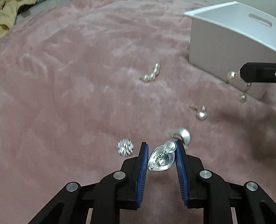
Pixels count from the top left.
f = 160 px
Operator: The pearl stud earring at [200, 114] to pixel [268, 19], how far? Tell me briefly.
Robot: Estimated: 38.2 centimeters.
Operator: Guess how far the box at [228, 52] is from the lens. Tell me briefly.
Robot: 19.2 centimeters from the camera.
Operator: Tell me the distance between the camera and the pearl stud earring at [200, 114]. Tell me briefly.
Robot: Its depth is about 19.6 centimeters.
Operator: Estimate the camera's range to the silver curved earring at [182, 133]. Tell me briefly.
Robot: I'd say 18.1 centimeters.
Operator: camera to pixel [83, 45] longer than camera to the silver leaf-shaped earring at [161, 158]?
Robot: yes
Operator: Compute the depth of pixel [41, 152] in camera coordinates. Tell me briefly.
Robot: Roughly 17.1 centimeters from the viewpoint.
